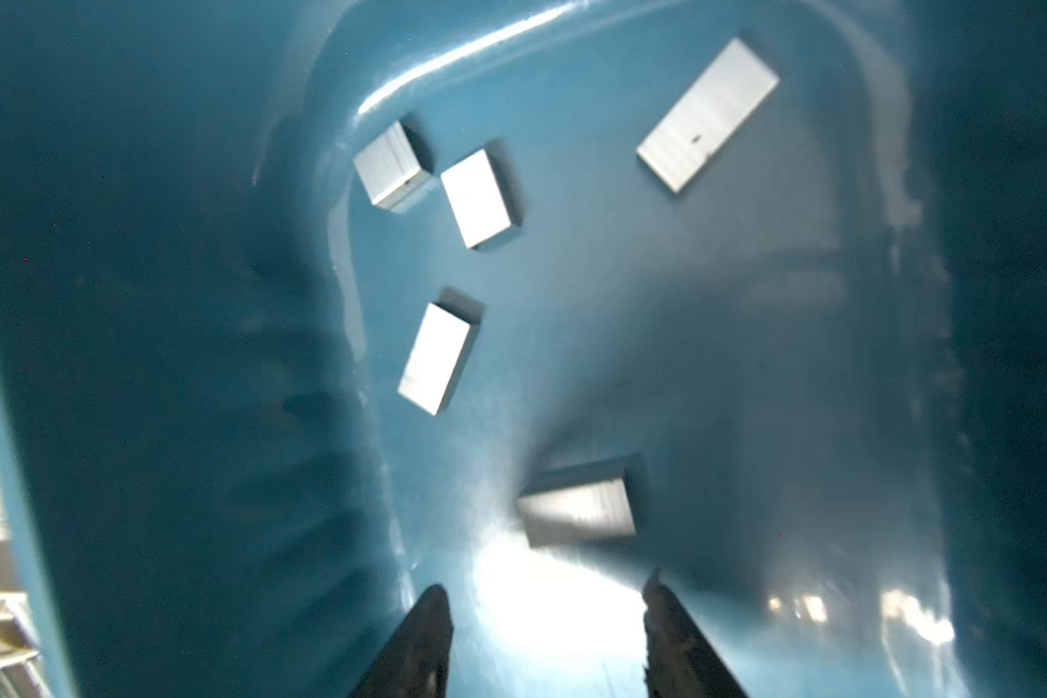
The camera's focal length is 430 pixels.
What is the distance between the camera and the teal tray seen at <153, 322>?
Around 85 mm

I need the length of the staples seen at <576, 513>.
Around 27 mm

